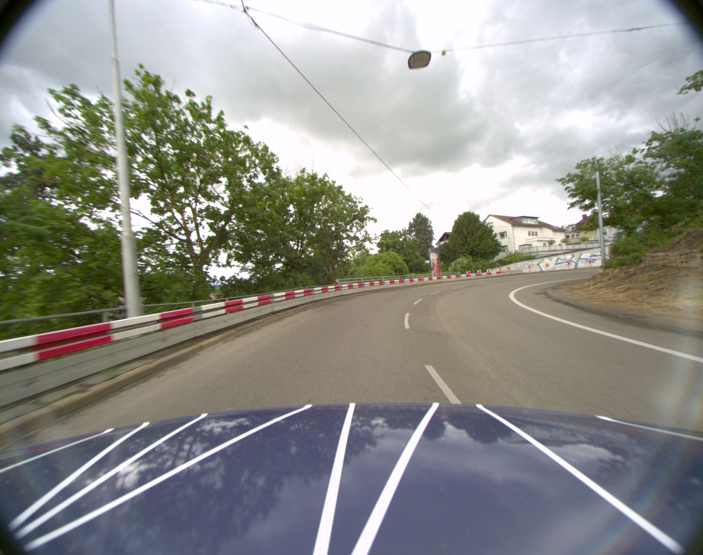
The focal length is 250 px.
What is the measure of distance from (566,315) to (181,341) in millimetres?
13058

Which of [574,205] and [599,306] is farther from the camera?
[574,205]

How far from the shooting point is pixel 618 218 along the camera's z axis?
19876 mm

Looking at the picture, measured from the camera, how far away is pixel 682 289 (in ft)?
30.0

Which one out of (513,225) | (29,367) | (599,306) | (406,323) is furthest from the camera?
(513,225)

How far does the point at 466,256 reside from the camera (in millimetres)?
45548

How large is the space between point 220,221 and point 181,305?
448 cm

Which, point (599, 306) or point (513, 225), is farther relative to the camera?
point (513, 225)

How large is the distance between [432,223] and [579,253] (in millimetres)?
34637

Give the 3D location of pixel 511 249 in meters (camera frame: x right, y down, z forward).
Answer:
(30.54, -5.81, 47.49)

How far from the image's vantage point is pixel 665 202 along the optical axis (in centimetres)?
1951

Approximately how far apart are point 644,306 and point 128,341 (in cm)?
1571

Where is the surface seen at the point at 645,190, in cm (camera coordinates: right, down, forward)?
(2342, -719, 1974)

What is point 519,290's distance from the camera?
68.2 ft

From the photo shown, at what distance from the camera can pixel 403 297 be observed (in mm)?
17843

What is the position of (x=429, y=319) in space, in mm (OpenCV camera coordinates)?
(2973, 1506, 9600)

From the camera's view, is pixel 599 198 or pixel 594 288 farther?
pixel 599 198

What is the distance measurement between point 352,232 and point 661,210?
24866 millimetres

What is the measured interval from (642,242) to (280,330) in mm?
27395

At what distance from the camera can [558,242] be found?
160ft

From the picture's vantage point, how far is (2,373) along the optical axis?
9.00 feet

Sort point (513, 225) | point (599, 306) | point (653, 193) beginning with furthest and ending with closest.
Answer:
point (513, 225)
point (653, 193)
point (599, 306)

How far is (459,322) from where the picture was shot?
880 cm
